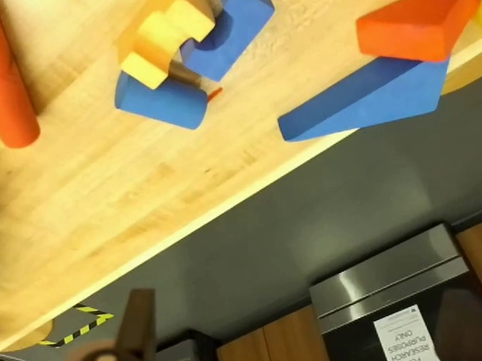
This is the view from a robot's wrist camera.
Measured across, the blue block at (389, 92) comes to 5.3 cm.
